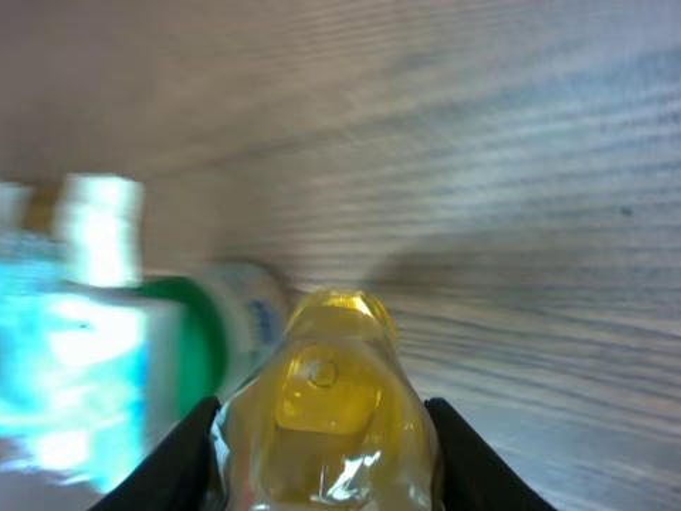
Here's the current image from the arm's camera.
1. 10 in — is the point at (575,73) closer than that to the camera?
yes
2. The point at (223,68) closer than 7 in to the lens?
no
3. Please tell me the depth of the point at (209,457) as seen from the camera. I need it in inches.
3.2 in
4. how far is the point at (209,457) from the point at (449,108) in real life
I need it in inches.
7.4 in
